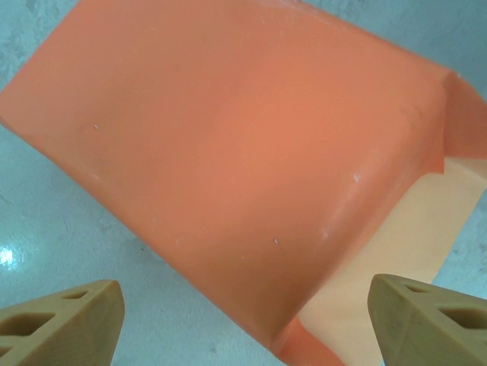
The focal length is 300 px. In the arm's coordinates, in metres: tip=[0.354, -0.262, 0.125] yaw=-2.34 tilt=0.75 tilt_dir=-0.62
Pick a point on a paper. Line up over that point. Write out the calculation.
Paper: at (228, 152)
Going straight down, the gripper lands at: (253, 284)
Error right in the picture: about -0.011 m
Error up in the picture: about 0.059 m
Picture right, in the arm's axes = (cos(yaw), sin(yaw)) = (cos(-2.34), sin(-2.34)) = (-0.696, -0.718)
Picture up, in the arm's axes = (-sin(yaw), cos(yaw)) = (0.718, -0.696)
Move = error right * picture right + error up * picture up = -0.011 * (-0.696, -0.718) + 0.059 * (0.718, -0.696) = (0.050, -0.033) m
Target = tip + move = (0.354, -0.262) + (0.050, -0.033) = (0.404, -0.295) m
Distance to move = sqrt(0.050^2 + (-0.033)^2) = 0.060 m
Lined up before moving (within 0.02 m)? 0.060 >= 0.02, so no
